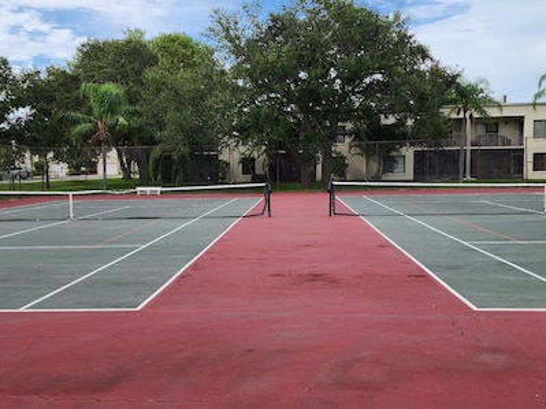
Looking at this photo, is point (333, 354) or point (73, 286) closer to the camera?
point (333, 354)

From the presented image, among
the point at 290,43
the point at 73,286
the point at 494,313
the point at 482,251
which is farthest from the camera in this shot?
the point at 290,43

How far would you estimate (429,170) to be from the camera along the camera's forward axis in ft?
143

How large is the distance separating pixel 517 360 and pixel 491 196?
94.6 feet

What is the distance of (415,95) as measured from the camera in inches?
1457

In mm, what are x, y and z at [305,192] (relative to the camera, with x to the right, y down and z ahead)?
(2197, -829, 37829)

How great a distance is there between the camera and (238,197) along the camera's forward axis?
117 feet

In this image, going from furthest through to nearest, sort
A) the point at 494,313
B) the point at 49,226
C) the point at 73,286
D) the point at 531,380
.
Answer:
the point at 49,226, the point at 73,286, the point at 494,313, the point at 531,380

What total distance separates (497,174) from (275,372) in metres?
52.1

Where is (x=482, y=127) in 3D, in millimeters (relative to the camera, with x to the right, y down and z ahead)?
(19985, -7326, 54484)

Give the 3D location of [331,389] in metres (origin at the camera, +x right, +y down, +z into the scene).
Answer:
(0.47, 1.49, 4.55)

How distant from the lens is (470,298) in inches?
300

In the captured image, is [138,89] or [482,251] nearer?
[482,251]

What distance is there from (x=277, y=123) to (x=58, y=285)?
2897cm

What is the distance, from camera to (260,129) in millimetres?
36902

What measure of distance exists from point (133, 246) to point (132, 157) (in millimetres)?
32963

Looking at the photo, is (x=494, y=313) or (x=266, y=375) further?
(x=494, y=313)

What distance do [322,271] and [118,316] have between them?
13.0 feet

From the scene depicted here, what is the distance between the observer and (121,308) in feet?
23.7

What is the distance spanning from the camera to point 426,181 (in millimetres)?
43128

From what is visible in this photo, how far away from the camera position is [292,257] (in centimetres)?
1116

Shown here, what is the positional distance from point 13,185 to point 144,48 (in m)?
20.5

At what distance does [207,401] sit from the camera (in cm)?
433
